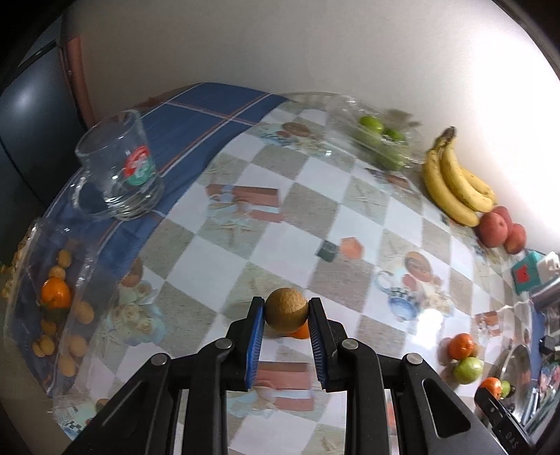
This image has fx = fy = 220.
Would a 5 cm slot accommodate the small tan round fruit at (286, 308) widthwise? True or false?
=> true
